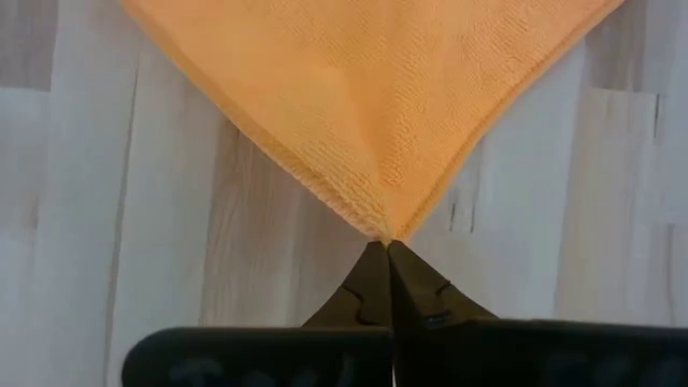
The z-distance from the camera to point (44, 109) is 7 inches.
The z-distance from the camera to point (629, 210) is 7 inches.
The z-distance from the camera to point (385, 70) is 6 inches.
The z-distance from the camera to point (612, 298) is 7 inches.
The z-distance from the camera to point (251, 201) is 7 inches.
The z-distance from the camera to point (614, 36) is 7 inches.
The estimated distance from point (612, 298) to point (44, 109) is 12 inches.
